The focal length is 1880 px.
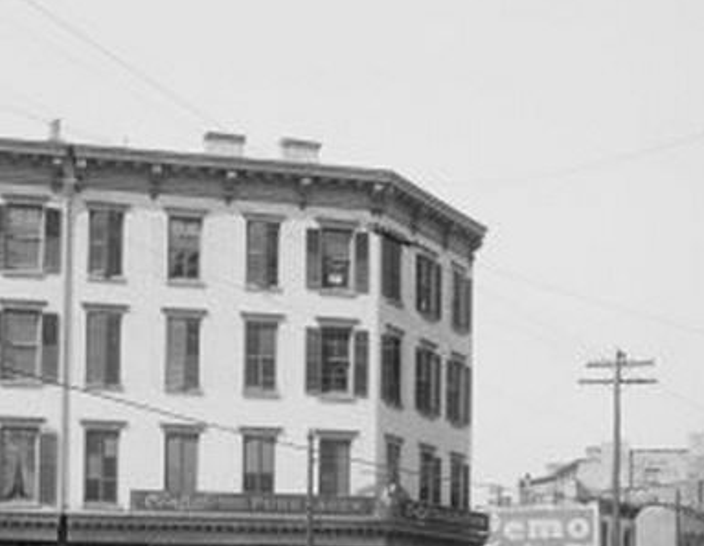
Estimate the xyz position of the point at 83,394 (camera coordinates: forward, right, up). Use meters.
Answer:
(53.87, -7.71, -3.48)

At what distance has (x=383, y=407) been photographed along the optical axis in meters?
57.2

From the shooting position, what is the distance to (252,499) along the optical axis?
54.6 metres

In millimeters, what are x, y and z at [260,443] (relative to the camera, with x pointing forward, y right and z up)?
(55563, -2713, -5051)

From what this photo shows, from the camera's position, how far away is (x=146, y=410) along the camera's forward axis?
54.4m

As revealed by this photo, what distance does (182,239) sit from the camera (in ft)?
182

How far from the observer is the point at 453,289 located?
209 ft

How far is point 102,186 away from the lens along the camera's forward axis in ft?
180

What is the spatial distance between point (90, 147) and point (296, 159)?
663cm

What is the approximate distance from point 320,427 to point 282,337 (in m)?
2.92

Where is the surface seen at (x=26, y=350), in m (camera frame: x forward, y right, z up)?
(53.67, -9.32, -2.21)

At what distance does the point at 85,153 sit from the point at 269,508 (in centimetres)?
1159

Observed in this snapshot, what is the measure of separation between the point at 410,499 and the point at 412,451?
2076 mm

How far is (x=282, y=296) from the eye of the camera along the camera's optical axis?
184 ft

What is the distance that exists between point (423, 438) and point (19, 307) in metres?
14.4

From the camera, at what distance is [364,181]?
57.2 meters

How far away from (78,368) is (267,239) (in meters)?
6.91

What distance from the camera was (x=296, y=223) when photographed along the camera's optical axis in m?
56.6
